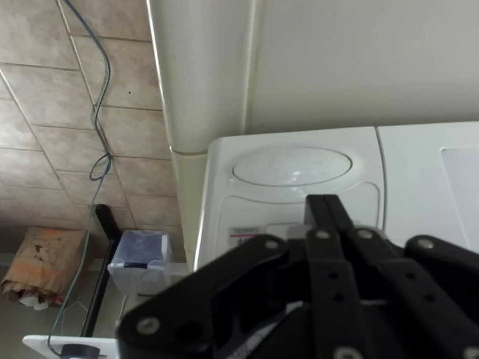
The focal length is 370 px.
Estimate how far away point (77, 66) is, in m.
1.304
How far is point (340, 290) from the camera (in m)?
0.092
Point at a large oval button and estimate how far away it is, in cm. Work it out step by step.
Location: (292, 167)
Edges: (232, 167), (352, 167)
Span in pixels = 352 - 232 = 120 px
Physical span: about 6.5 cm
Distance = focal length * physical span / span in pixels = 370 * 6.5 / 120 = 20.0 cm
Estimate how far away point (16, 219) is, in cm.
215.3
